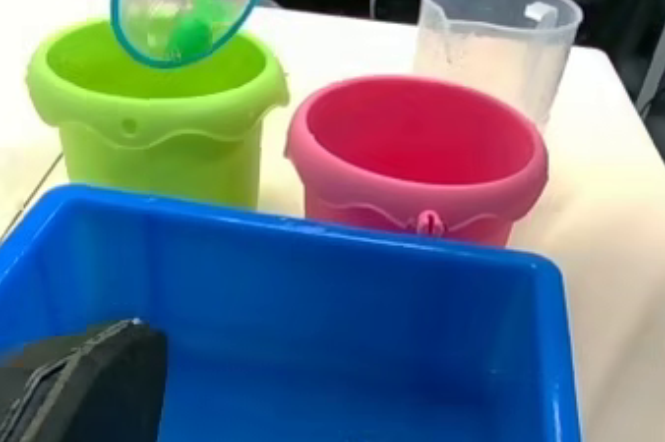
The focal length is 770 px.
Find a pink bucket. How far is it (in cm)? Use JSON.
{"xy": [390, 152], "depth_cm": 36.9}
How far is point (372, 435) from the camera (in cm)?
28.0
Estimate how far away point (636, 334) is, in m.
0.372
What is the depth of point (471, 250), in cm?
26.9
